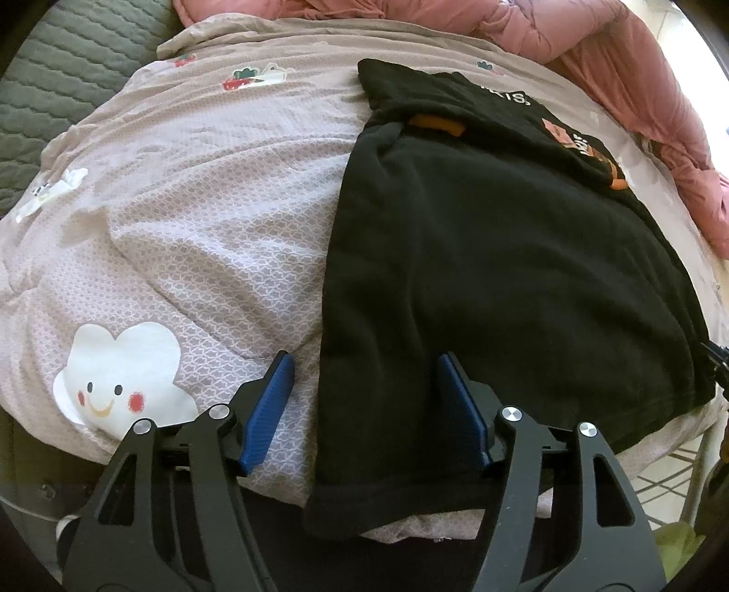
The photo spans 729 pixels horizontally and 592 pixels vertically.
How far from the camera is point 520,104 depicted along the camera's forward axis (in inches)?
11.65

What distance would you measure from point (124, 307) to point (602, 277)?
28.0cm

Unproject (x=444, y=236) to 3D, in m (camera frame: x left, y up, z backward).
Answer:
(-0.040, 0.027, -0.133)

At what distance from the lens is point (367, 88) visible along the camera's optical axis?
0.779 feet

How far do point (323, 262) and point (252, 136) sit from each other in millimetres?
146

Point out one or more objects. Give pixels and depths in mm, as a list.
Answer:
- bed (182, 219): 130 mm
- black shirt (501, 255): 135 mm

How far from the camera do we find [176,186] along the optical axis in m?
0.14

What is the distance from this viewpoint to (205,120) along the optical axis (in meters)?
0.21

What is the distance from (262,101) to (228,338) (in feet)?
0.83

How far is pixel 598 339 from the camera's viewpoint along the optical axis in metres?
0.12

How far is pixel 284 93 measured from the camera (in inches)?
9.34

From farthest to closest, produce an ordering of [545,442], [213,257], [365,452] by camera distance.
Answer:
[213,257], [365,452], [545,442]

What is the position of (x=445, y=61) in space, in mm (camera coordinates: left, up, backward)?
(-136, 382, -338)

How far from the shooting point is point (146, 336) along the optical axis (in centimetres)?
9.5

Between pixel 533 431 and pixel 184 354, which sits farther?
pixel 184 354

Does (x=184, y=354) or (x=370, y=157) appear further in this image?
(x=370, y=157)

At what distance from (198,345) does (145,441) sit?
0.168 feet

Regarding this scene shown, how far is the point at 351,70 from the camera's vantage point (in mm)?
284
